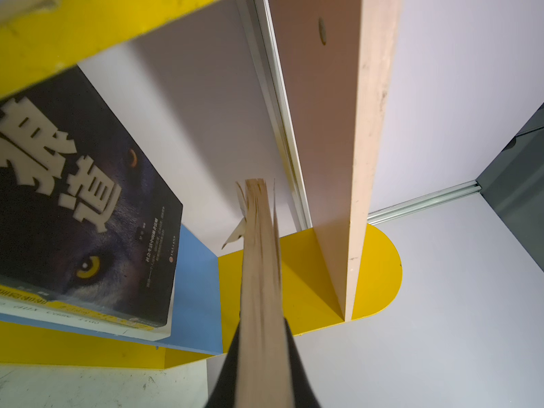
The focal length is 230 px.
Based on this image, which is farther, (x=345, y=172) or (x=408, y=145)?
(x=408, y=145)

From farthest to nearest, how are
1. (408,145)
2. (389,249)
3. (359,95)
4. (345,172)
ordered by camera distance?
(408,145) > (389,249) > (345,172) > (359,95)

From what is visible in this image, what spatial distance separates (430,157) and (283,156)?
1.374 ft

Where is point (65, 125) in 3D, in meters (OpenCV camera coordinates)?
(-0.145, -0.051, 0.155)

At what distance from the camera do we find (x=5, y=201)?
118mm

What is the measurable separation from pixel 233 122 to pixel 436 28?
33.1 cm

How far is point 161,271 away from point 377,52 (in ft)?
0.81

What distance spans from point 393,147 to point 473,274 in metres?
0.44

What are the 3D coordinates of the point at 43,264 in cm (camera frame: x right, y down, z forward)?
(-13.7, 3.4, 13.3)

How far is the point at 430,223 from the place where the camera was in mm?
751

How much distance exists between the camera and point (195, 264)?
1.508 ft

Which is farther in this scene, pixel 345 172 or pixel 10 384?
pixel 10 384

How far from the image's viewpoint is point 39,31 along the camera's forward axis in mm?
62

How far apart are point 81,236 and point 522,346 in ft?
2.97

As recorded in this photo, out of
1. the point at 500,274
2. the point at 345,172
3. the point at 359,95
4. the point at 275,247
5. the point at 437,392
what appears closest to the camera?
the point at 359,95

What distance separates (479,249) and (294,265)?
22.76 inches

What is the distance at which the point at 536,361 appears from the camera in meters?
0.57

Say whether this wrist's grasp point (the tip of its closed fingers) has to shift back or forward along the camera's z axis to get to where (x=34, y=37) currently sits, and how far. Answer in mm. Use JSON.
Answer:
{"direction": "back", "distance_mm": 32}

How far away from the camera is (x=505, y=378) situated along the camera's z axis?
0.56m

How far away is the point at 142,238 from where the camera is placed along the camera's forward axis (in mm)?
217

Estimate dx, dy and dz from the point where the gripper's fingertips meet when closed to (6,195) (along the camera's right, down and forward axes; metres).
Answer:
(-0.139, -0.054, 0.024)

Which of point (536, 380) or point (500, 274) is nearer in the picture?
point (536, 380)

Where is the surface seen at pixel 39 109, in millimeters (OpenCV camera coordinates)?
(-147, -56, 140)

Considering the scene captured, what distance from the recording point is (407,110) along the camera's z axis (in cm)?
45.7

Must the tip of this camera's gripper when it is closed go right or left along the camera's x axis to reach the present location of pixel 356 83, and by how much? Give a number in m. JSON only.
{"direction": "right", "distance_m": 0.034}

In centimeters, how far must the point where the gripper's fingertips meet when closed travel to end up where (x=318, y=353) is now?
68.7

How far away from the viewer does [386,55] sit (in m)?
0.07
